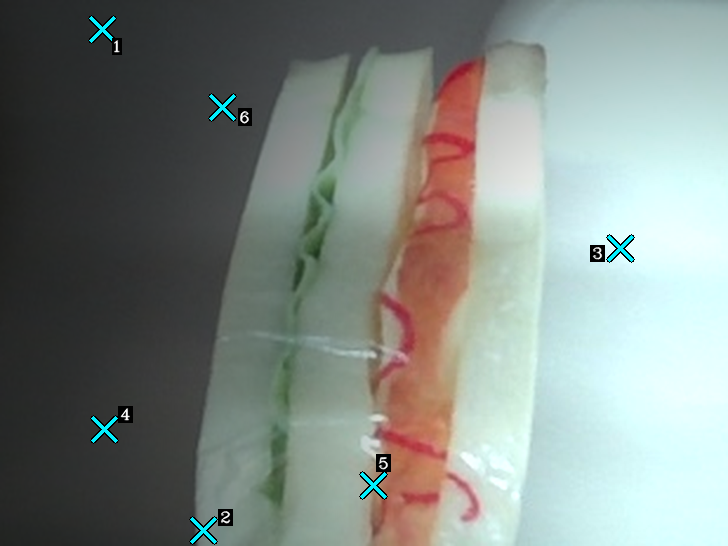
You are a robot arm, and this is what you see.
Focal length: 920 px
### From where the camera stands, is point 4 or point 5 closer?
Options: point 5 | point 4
point 5

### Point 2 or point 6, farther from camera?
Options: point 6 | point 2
point 6

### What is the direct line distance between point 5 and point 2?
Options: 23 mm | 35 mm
23 mm

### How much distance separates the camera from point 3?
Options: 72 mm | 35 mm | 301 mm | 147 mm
301 mm

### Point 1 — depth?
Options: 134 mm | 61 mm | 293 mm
293 mm

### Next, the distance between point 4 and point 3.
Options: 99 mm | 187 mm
187 mm

